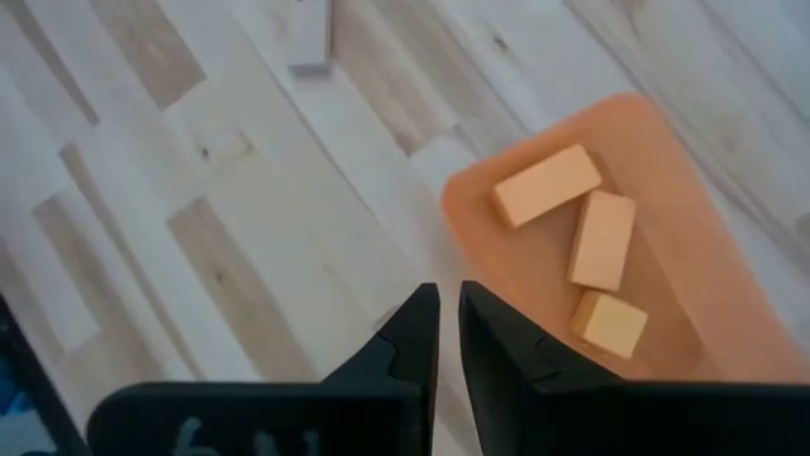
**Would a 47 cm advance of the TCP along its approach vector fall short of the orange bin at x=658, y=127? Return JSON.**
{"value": false}

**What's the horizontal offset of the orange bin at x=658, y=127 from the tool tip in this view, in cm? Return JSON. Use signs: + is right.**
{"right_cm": 16.1}

